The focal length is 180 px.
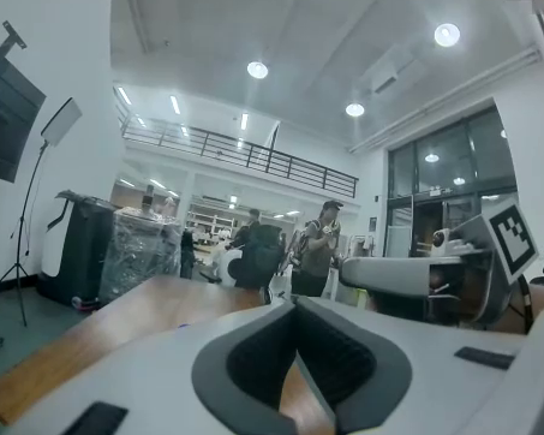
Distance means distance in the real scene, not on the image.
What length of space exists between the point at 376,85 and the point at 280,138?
3.31 metres

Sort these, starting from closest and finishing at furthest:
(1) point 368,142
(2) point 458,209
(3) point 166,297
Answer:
(3) point 166,297, (2) point 458,209, (1) point 368,142

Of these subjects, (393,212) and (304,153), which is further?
(304,153)

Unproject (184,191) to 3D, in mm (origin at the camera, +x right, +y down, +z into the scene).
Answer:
(-2200, -636, 4354)

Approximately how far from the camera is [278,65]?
4.00 m

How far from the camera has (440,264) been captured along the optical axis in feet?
0.35

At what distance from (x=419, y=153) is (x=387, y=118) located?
1465mm

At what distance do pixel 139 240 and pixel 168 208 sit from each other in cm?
44.7

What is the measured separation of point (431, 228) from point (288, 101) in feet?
17.80

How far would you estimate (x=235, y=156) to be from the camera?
16.869 ft

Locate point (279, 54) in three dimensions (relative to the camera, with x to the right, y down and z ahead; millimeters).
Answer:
(80, -4171, 3704)

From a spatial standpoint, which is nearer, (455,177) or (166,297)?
(166,297)

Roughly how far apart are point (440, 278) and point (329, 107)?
610.0 centimetres

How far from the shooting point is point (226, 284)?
1.39 m

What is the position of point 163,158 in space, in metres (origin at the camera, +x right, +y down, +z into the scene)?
(-2.771, -1.487, 4.209)

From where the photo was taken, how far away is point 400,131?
13.784 feet

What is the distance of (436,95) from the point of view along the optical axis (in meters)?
2.90

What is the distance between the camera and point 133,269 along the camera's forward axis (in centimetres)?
120.8

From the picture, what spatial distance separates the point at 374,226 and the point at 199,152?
565.8cm

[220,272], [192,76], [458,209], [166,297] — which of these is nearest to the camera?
[166,297]

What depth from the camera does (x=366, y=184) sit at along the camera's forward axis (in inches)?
221.98

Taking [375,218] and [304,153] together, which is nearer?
[375,218]

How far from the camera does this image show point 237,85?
4681 millimetres
